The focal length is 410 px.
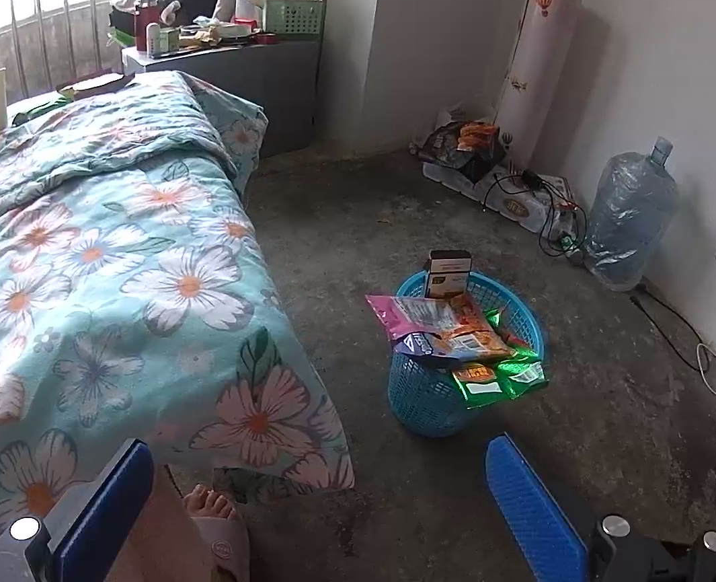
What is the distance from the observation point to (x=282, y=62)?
3.742ft

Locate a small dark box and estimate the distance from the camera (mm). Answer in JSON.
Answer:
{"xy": [448, 274], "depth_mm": 664}

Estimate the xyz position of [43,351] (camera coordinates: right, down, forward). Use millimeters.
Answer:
(-159, 28, 164)

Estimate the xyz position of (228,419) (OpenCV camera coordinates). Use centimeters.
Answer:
(-6.5, 6.4, 19.4)

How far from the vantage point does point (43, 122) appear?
0.354 metres

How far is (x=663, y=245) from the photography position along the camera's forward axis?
3.736 ft

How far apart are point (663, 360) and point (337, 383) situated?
95.9 cm

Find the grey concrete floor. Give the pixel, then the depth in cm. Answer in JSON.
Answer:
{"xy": [456, 522], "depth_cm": 59.6}

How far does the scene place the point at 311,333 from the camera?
2.743ft

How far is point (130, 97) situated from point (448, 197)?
107.6 centimetres

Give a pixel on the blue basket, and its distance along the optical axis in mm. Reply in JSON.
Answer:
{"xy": [429, 401], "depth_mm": 622}

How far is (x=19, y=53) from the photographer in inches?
53.80

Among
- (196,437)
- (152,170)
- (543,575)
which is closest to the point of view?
(543,575)

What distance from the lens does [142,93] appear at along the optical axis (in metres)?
0.421

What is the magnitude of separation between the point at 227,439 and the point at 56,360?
0.329 ft

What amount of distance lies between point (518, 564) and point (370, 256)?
2.515 ft

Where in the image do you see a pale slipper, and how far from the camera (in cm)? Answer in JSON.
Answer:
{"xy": [230, 546], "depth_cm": 47.6}

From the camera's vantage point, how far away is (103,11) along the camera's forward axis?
1.544 metres

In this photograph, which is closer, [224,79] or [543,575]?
[543,575]

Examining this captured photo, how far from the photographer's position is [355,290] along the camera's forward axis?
3.090 ft

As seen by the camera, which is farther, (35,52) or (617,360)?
(35,52)
